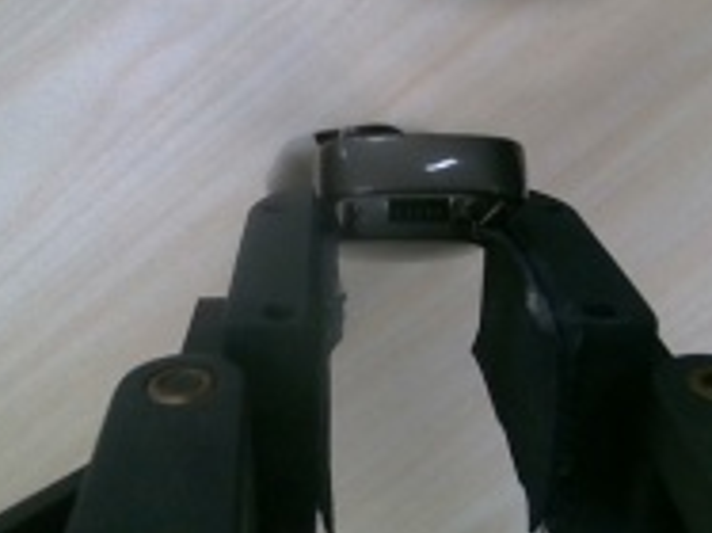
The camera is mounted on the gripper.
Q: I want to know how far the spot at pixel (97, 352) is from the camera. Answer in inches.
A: 9.5 in
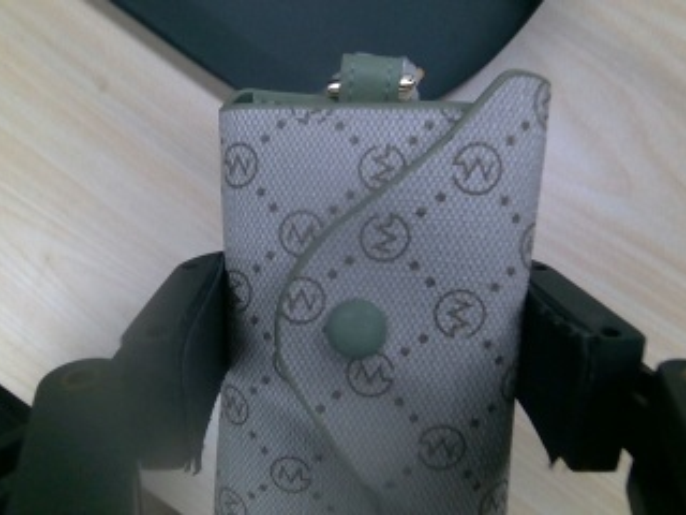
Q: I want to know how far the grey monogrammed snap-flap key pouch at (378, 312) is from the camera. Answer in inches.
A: 3.0 in
